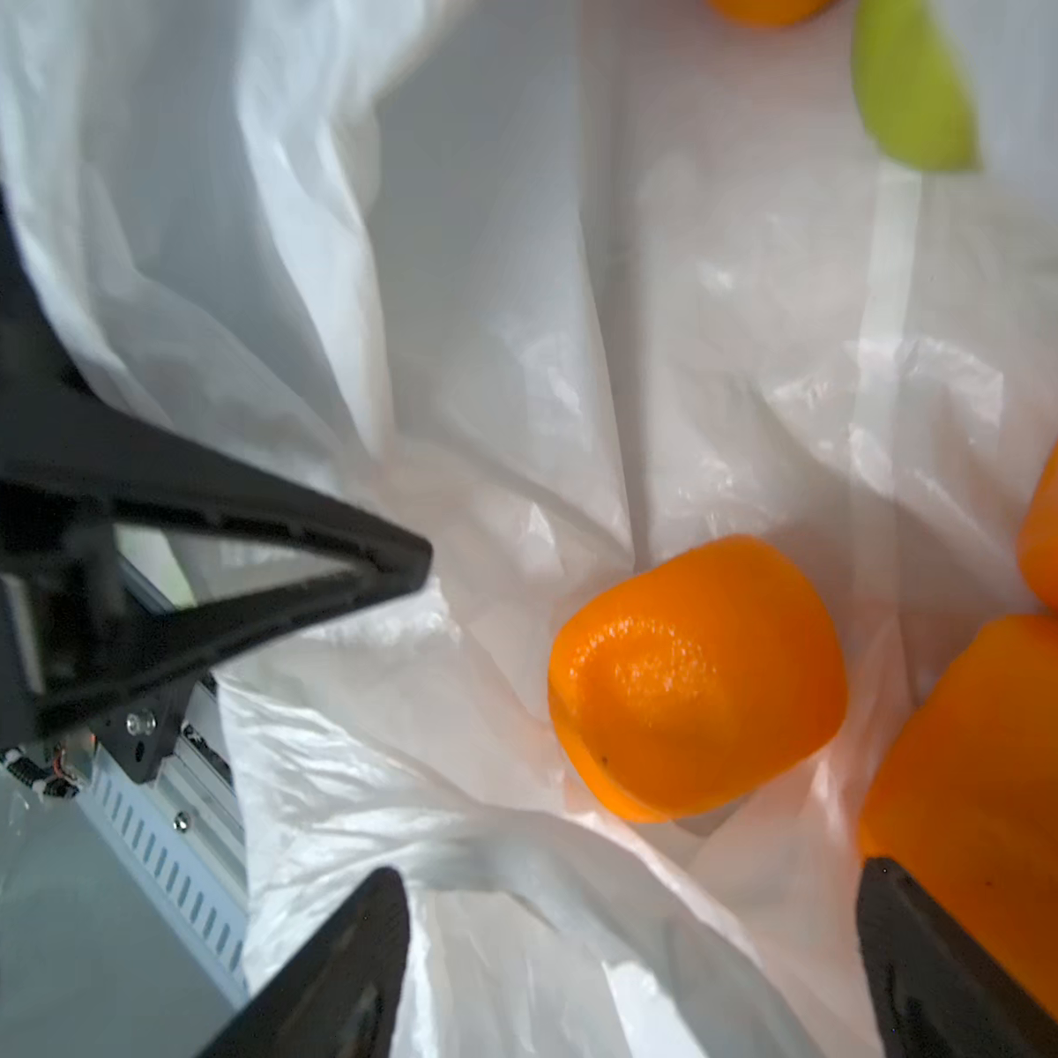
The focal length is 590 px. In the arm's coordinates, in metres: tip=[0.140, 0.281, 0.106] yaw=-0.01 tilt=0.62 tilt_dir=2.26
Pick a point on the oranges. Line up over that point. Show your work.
Oranges: pixel (696, 677)
Going straight down, the gripper lands at: (702, 781)
Error right in the image ~ -0.001 m
Error up in the image ~ 0.023 m
Image right, in the arm's axes = (cos(yaw), sin(yaw)) = (cos(-0.01), sin(-0.01)) = (1.000, -0.010)
Image up, in the arm's axes = (-sin(yaw), cos(yaw)) = (0.010, 1.000)
Move = error right * image right + error up * image up = -0.001 * (1.000, -0.010) + 0.023 * (0.010, 1.000) = (-0.001, 0.023) m
New position = tip + move = (0.140, 0.281) + (-0.001, 0.023) = (0.139, 0.304) m
Length of the move = sqrt((-0.001)**2 + 0.023**2) = 0.023 m
Lined up to begin with (within 0.02 m)? 0.023 >= 0.02, so no
